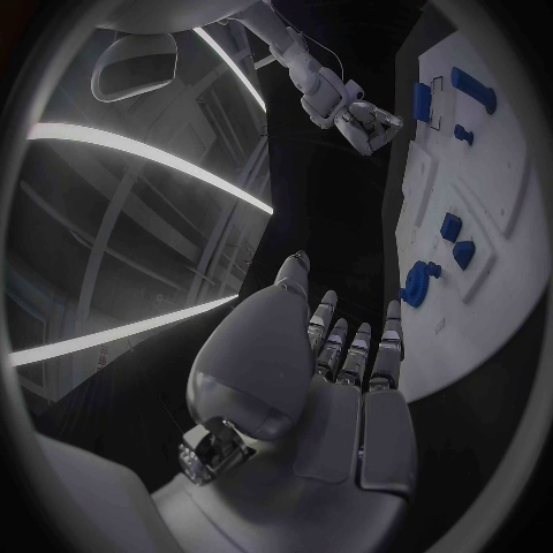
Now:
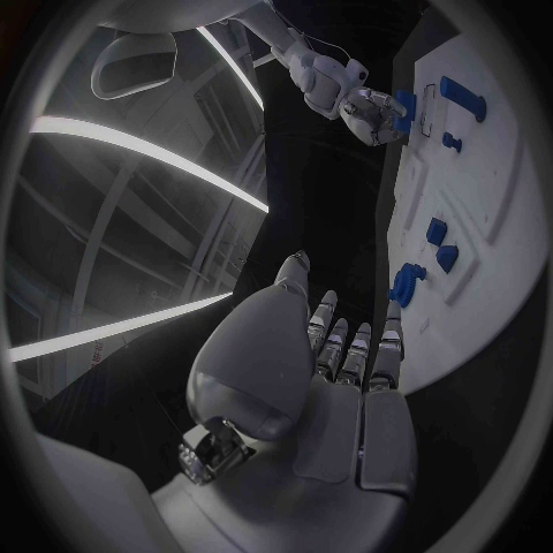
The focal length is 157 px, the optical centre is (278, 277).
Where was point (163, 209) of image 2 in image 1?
[167, 213]
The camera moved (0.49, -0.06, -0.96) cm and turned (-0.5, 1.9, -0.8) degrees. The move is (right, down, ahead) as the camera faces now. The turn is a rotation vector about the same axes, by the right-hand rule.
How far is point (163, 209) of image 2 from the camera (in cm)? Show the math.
Same point in image 1: (167, 213)
Lens distortion: too large to triangulate
Depth ≈ 177.2 cm
